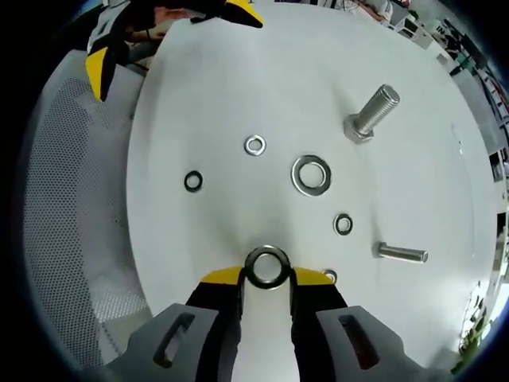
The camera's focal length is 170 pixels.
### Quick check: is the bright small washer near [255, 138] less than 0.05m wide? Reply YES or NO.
YES

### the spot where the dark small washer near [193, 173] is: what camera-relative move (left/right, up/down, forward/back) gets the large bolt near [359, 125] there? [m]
0.149m to the left, then 0.044m down, then 0.014m forward

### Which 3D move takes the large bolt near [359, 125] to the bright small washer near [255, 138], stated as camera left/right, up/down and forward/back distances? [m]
0.094m to the left, then 0.014m down, then 0.018m forward

